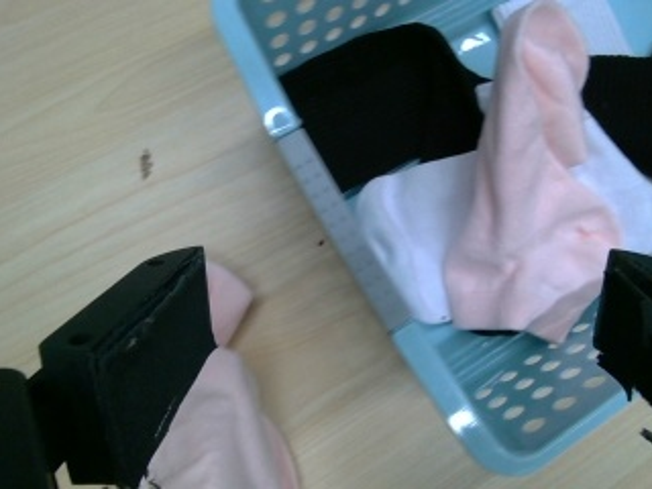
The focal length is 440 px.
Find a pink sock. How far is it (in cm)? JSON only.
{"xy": [538, 239], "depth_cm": 21.3}
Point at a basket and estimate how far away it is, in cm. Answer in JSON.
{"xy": [522, 392], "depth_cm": 19.5}
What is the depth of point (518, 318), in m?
0.211
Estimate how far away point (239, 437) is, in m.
0.223
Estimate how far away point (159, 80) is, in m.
0.240
